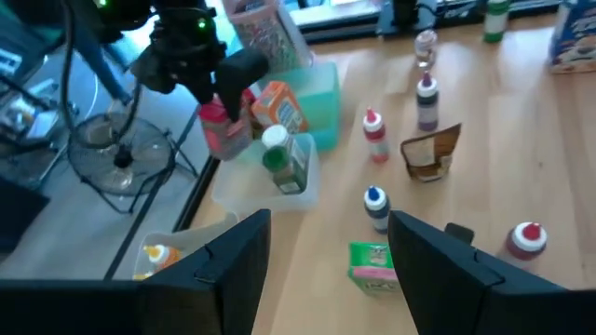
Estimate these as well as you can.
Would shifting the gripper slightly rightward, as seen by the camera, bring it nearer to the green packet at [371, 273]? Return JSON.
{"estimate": "yes"}

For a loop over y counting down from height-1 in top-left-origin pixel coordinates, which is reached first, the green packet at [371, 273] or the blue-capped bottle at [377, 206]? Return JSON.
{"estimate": "the green packet"}

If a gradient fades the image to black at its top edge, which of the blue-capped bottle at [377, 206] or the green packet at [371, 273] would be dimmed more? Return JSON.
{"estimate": "the blue-capped bottle"}

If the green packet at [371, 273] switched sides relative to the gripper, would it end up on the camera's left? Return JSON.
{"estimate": "yes"}

